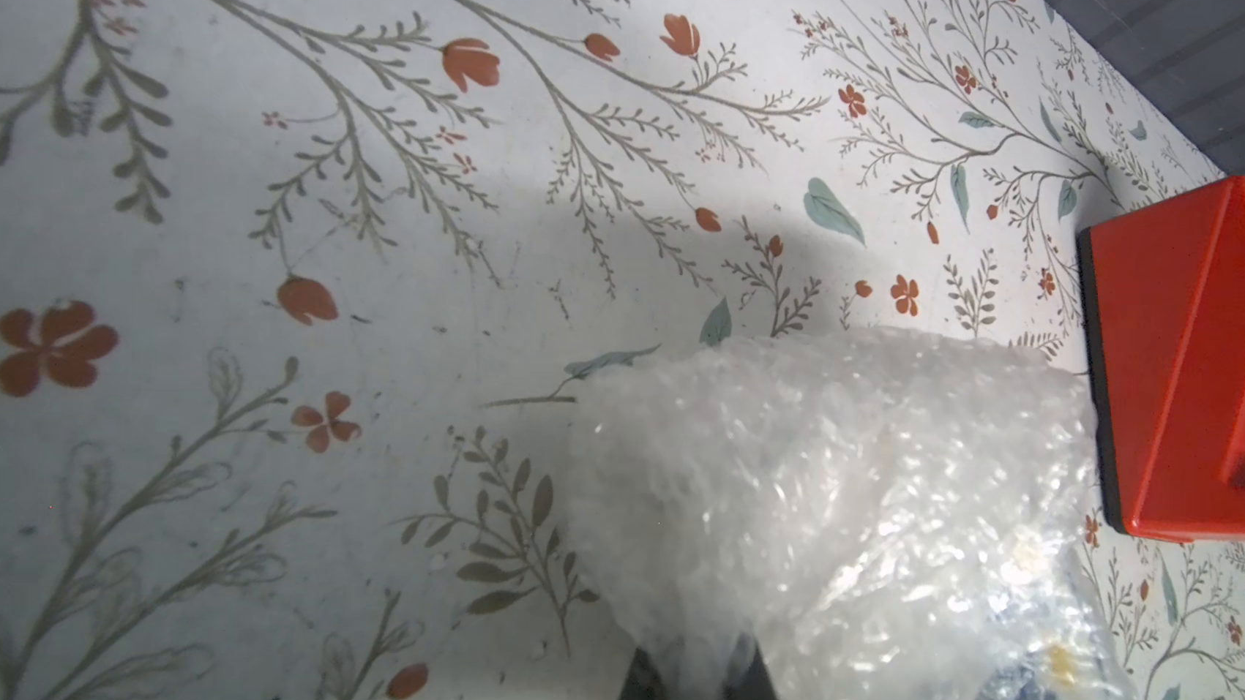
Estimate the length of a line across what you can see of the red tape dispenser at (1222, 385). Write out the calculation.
Real span ≈ 14.7 cm
Edge pixels: (1219, 182), (1225, 538)
Apparent span = √((1225 - 1219)² + (538 - 182)²) = 356 px
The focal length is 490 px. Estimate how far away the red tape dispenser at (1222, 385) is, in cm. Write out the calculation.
Distance = focal length × real span / apparent span = 490 × 14.7 / 356 = 20.2 cm
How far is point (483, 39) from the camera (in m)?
0.14
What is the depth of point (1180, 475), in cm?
21.7
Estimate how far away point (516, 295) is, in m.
0.13
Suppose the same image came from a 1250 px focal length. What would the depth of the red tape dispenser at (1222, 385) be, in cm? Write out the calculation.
Distance = focal length × real span / apparent span = 1250 × 14.7 / 356 = 51.6 cm
